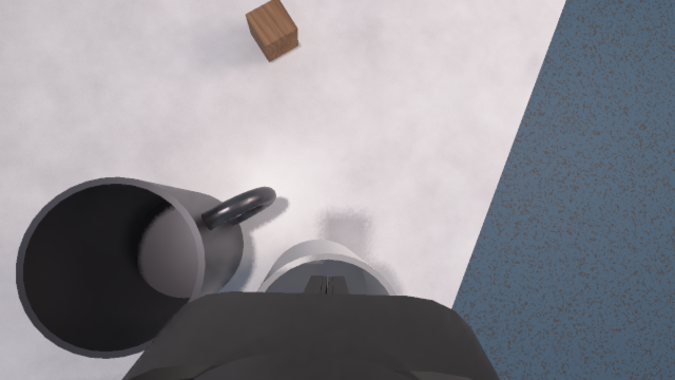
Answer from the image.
> Camera distance of the cube? A rough figure will do. Say it as you would aloud.
twenty-five centimetres
> The cube: does the gripper go up or down in its camera picture to point straight at it?
up
> To line the hand up with point (151, 26), how far left or right, and how far up or down? A rough figure will do. Say it as you would aloud.
fourteen centimetres left and thirteen centimetres up
> I need to know which of point (20, 23) and the mug at pixel (127, 260) is closer to the gripper fingertips.
the mug at pixel (127, 260)
> What's the distance to point (503, 159) from the camera position? A rough figure will do. Say it as you would aloud.
twenty-nine centimetres
> Along the approach axis only, how far from the fingertips to point (151, 26)? A rough figure will do. Say it as you would aloud.
fifteen centimetres
> How far left or right should I steer the arm to line up with the cube? A rough figure will do. Say it as you would aloud.
four centimetres left
